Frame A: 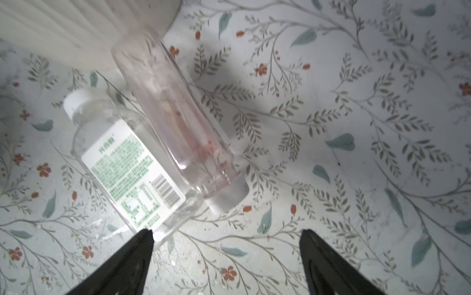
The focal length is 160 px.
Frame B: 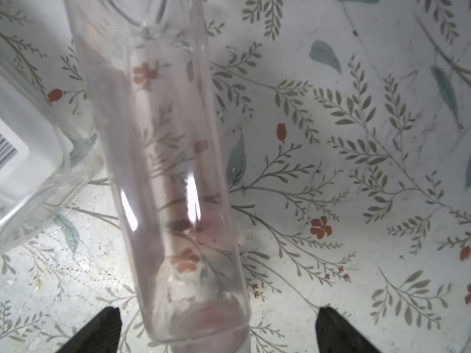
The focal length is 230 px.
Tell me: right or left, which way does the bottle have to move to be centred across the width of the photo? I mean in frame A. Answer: right
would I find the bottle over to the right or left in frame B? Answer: left
